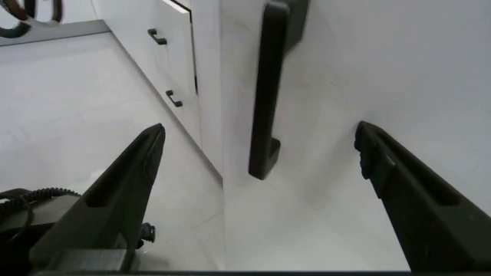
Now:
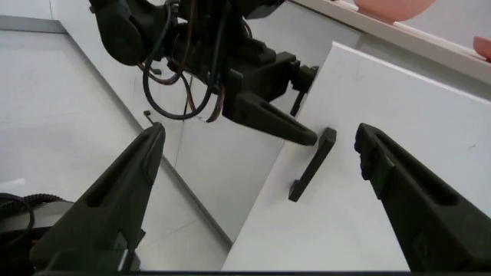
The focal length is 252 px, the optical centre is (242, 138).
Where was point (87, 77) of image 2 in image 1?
[126, 69]
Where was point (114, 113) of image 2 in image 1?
[149, 100]
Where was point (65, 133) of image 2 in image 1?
[104, 124]
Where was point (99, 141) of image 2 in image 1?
[133, 129]
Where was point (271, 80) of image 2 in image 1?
out of view
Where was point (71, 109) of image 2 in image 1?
[111, 101]
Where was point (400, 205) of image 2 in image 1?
on the gripper
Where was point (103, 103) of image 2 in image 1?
[140, 91]
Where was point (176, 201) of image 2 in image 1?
[207, 187]
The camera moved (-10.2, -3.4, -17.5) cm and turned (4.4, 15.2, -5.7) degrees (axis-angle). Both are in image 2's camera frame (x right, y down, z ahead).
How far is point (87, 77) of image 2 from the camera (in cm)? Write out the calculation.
Match in image 1: (126, 69)
Lens distortion: small
Without the rotation = (126, 69) rotated by (-4.4, -15.2, 5.7) degrees = (44, 63)
Parallax in x = 44 - 87 = -43 px
Pixels from centre = 44 - 242 = -198 px
Depth = (focal length * move right - pixels from centre * move ahead) / parallax = (252 * (-10.2) - (-198) * (-17.5)) / (-43) = (-2570.4 - 3465) / (-43) = -6035.4 / (-43) = 140.4 cm
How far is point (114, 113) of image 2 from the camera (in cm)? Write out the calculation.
Match in image 1: (149, 100)
Lens distortion: small
Without the rotation = (149, 100) rotated by (-4.4, -15.2, 5.7) degrees = (68, 102)
Parallax in x = 68 - 114 = -46 px
Pixels from centre = 68 - 242 = -174 px
Depth = (focal length * move right - pixels from centre * move ahead) / parallax = (252 * (-10.2) - (-174) * (-17.5)) / (-46) = (-2570.4 - 3045) / (-46) = -5615.4 / (-46) = 122.1 cm
